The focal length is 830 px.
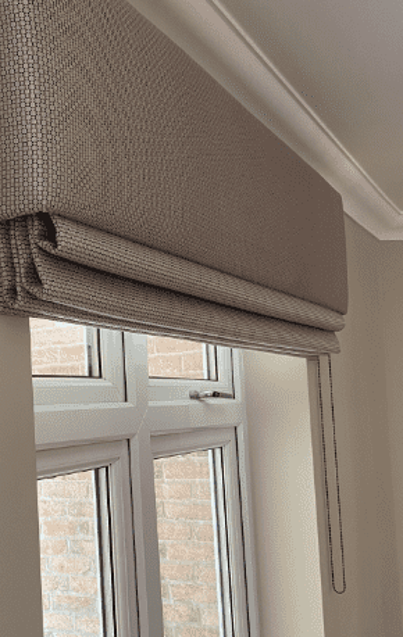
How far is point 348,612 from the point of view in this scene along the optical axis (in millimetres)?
2617

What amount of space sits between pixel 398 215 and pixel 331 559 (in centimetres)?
161

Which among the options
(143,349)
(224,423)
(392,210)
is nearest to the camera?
(143,349)

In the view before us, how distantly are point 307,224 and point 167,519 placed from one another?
78 cm

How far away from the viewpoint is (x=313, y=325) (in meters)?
2.09

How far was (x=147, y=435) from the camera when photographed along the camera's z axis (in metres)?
1.72

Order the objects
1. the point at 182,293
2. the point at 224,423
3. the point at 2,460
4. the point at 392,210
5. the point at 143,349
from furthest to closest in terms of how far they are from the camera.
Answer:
the point at 392,210 > the point at 224,423 > the point at 143,349 > the point at 182,293 > the point at 2,460

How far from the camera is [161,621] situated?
1708 millimetres

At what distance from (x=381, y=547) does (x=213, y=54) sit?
214 centimetres

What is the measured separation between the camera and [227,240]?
1488 mm

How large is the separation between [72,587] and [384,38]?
131 cm

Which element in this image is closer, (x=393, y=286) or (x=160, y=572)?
(x=160, y=572)

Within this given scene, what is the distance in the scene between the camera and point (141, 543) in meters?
1.66

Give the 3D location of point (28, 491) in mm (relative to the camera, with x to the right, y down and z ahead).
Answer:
(-221, 222, 1038)

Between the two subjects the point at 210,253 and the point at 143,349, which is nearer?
the point at 210,253

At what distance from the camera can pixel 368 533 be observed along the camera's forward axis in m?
3.00

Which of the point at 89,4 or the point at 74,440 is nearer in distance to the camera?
the point at 89,4

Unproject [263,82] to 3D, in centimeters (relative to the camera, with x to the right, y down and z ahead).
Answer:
(14, -54, 196)

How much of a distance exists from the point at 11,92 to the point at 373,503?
251cm

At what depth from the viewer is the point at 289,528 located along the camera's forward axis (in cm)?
234

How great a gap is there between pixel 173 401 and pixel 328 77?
86 cm

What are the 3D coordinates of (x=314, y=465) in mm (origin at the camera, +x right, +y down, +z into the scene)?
(326, 425, 2375)

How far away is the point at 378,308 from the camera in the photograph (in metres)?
3.57
